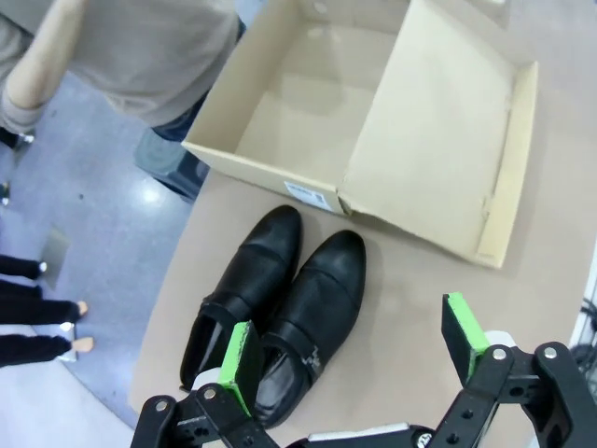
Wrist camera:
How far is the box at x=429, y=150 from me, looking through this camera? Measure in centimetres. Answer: 37.3 centimetres
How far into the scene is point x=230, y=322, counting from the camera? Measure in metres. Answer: 0.366 metres
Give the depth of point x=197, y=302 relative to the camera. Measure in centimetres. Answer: 48.8 centimetres
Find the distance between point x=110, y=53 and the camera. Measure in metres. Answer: 0.446 metres
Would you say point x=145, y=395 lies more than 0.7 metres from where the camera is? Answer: No
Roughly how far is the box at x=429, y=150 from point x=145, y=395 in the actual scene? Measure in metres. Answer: 0.566 metres
